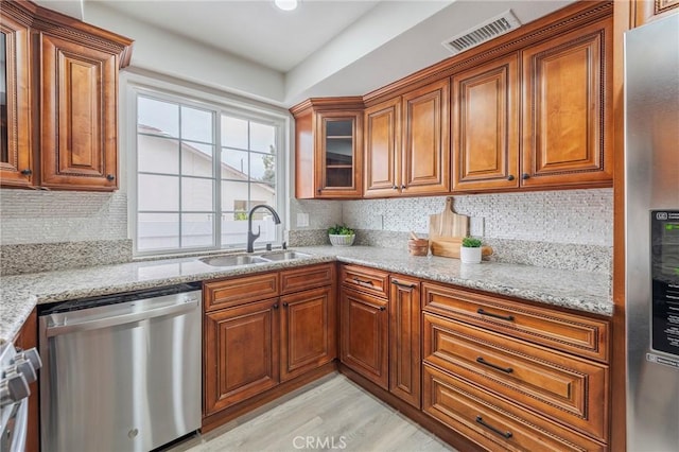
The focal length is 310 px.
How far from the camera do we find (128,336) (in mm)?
1510

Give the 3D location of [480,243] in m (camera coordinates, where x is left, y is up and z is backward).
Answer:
(-0.96, -0.12, -2.08)

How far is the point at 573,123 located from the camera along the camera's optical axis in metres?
1.55

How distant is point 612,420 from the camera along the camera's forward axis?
1.18 meters

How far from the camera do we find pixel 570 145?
61.6 inches

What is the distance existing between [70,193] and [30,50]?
797 millimetres

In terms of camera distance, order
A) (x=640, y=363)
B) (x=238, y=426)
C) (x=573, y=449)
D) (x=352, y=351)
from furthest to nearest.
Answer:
(x=352, y=351) → (x=238, y=426) → (x=573, y=449) → (x=640, y=363)

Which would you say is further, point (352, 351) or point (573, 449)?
point (352, 351)

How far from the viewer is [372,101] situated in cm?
262

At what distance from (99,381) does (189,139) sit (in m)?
1.80

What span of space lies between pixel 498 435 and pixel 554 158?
1433mm

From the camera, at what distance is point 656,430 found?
102 centimetres

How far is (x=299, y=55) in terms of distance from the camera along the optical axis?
8.21 ft

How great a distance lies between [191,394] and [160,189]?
1.50 m

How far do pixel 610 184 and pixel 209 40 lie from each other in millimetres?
2731

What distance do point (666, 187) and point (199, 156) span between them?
2.76m

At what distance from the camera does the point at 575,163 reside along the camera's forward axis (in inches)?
60.9

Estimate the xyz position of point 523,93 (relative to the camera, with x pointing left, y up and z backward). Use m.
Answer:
(-1.04, 0.75, -1.73)

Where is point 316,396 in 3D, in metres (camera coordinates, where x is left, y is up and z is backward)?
(0.16, -1.22, -2.18)

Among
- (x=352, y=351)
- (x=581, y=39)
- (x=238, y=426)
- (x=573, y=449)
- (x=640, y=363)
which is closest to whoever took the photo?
(x=640, y=363)

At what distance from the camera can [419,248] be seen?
2.41 metres

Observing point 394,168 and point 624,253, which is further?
point 394,168

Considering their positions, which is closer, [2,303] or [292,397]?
[2,303]
